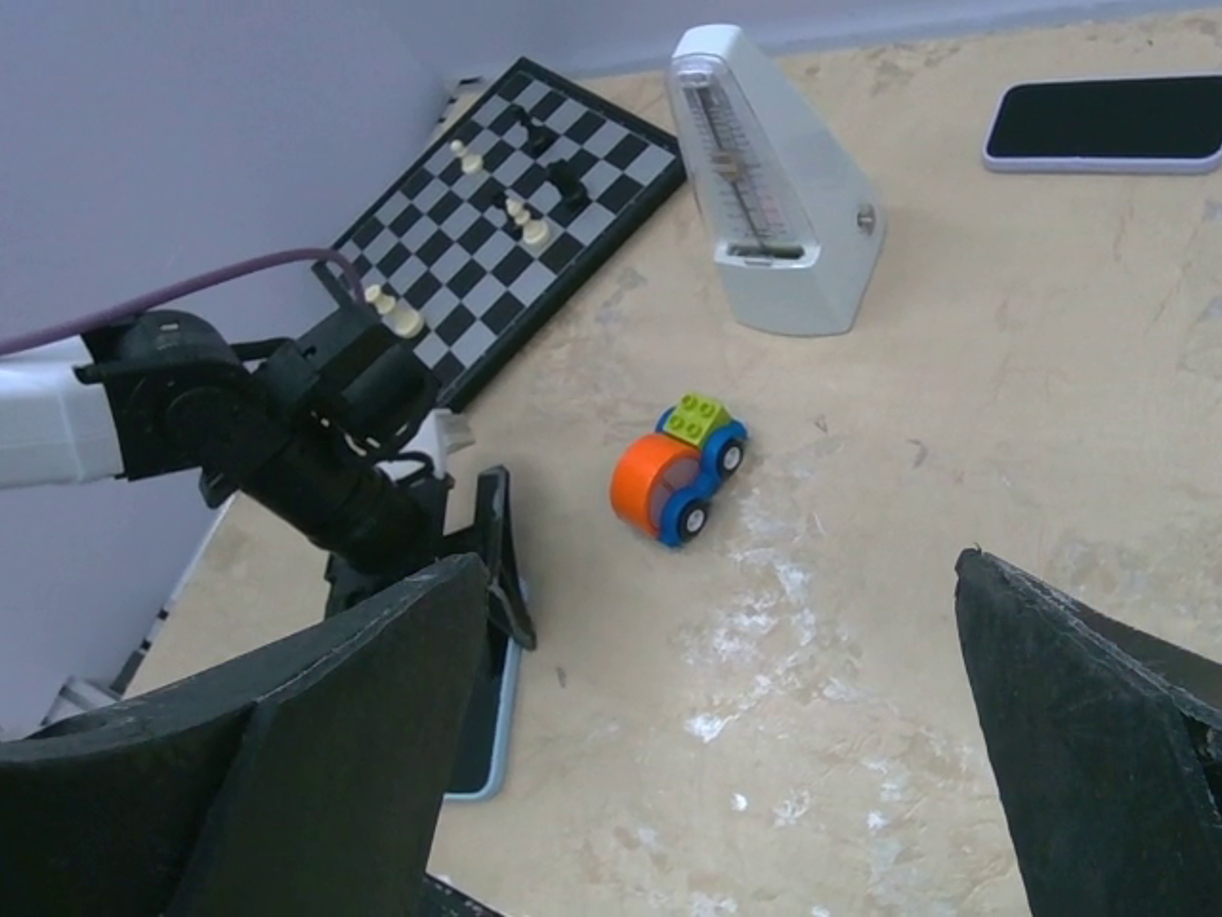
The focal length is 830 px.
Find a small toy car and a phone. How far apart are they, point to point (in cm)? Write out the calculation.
Small toy car: at (680, 459), depth: about 52.6 cm
Phone: at (1142, 123), depth: about 53.7 cm
Gap in the image plane: about 37.3 cm
Depth gap = 53.7 - 52.6 = 1.1 cm
Total distance = sqrt(gap in the image plane^2 + depth gap^2) = sqrt(37.3^2 + 1.1^2) = 37.3 cm
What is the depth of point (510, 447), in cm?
65.3
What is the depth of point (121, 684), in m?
0.74
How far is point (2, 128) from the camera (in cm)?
63.7
